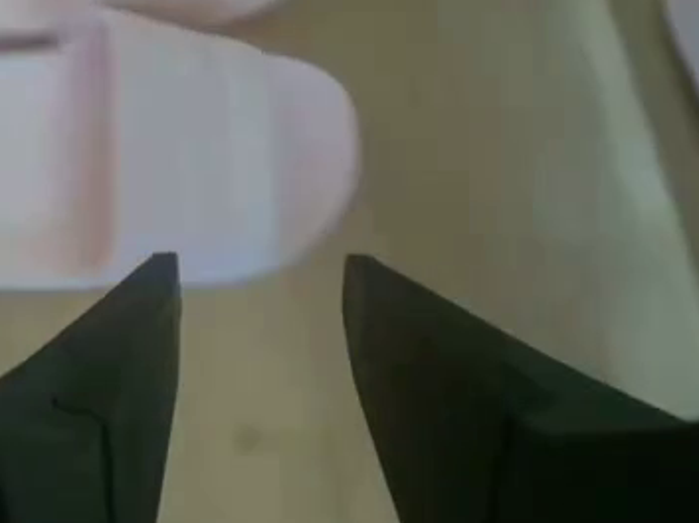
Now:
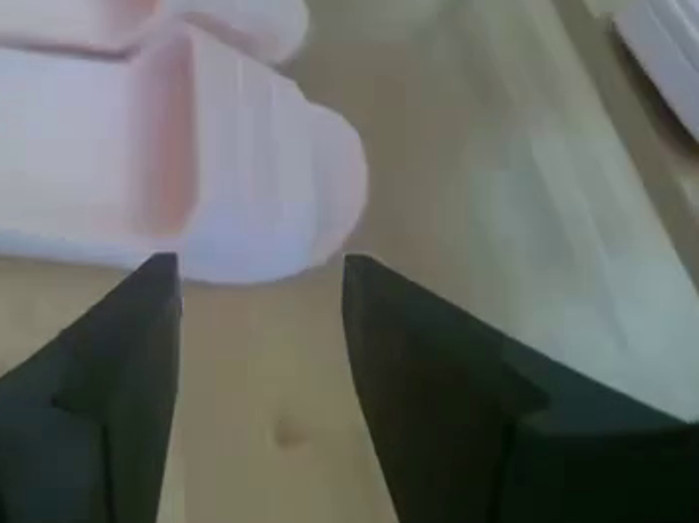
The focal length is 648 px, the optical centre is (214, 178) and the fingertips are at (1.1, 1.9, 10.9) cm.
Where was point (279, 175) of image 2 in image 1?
[229, 178]
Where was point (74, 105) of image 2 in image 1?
out of view
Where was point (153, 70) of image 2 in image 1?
[80, 63]
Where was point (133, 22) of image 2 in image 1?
[55, 1]
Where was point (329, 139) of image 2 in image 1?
[307, 108]
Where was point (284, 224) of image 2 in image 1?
[243, 226]
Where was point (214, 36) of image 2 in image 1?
[145, 16]
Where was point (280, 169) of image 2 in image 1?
[229, 170]
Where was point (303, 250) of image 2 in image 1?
[269, 248]
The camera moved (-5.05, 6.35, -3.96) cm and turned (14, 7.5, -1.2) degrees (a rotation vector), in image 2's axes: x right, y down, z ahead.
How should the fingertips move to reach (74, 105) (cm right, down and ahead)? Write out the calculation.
Same point in image 1: out of view, so can't triangulate
Estimated depth: about 26.8 cm
Right of the camera = (x - centre x) * depth / focal length = (74 - 214) * 26.8 / 648 = -5.8 cm
Down from the camera = (y - centre y) * depth / focal length = (105 - 178) * 26.8 / 648 = -3.0 cm
Offset = (right, down, depth) - fingertips = (-5.8, -3.0, 26.8) - (1.1, 1.9, 10.9) = (-6.9, -4.9, 15.9) cm
Would closing now pinch that exact spot? no
